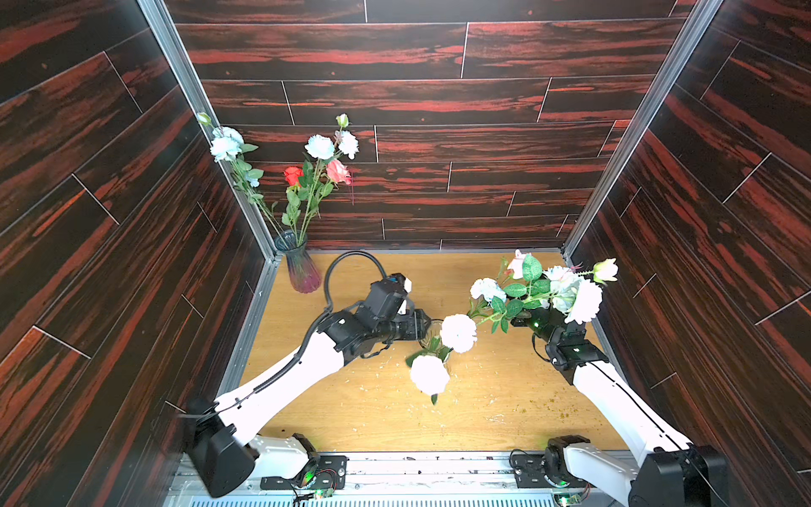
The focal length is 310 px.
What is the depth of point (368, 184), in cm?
101.2
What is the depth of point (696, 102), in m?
0.71
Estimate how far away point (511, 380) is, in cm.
90.6
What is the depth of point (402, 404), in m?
0.86
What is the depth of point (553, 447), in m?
0.68
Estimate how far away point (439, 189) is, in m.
1.02
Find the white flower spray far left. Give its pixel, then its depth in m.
(227, 143), 0.807 m
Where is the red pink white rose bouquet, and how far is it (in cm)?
(323, 167), 85.8 cm
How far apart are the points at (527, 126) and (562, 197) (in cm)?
31.8
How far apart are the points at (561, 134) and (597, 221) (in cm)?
36.3
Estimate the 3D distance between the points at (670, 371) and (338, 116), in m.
1.06
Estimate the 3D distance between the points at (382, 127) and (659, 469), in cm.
90.6
